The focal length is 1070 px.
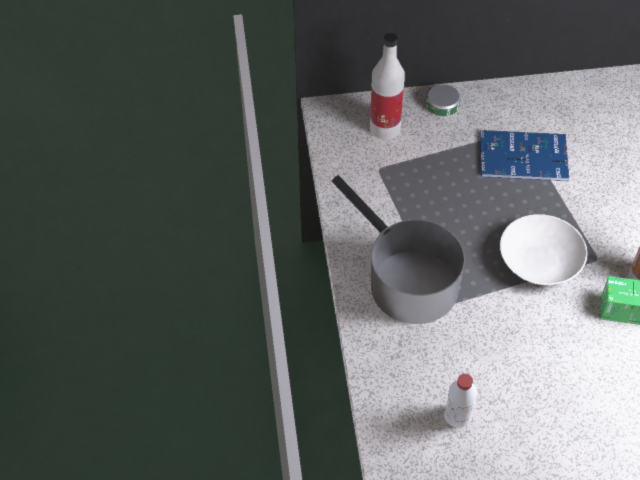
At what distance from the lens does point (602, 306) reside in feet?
7.604

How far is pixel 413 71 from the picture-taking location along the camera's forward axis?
105.84 inches

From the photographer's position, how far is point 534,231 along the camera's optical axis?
243.5cm

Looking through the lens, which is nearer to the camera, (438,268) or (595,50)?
(438,268)

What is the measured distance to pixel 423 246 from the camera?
2403 millimetres

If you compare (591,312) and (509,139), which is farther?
(509,139)

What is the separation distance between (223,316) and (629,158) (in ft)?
3.941

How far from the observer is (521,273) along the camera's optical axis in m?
2.373

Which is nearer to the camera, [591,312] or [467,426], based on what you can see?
[467,426]

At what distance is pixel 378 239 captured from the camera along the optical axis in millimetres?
2312

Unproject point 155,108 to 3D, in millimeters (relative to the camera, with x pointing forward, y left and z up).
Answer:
(3542, 544, 435)

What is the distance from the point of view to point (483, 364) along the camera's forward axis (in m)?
2.253

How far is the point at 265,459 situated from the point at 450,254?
0.818 meters

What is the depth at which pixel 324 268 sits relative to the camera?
3.156 metres

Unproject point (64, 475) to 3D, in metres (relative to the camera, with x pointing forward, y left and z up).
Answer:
(2.776, 0.662, -0.610)

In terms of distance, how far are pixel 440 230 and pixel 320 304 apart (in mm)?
818

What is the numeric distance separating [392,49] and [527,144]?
433 millimetres
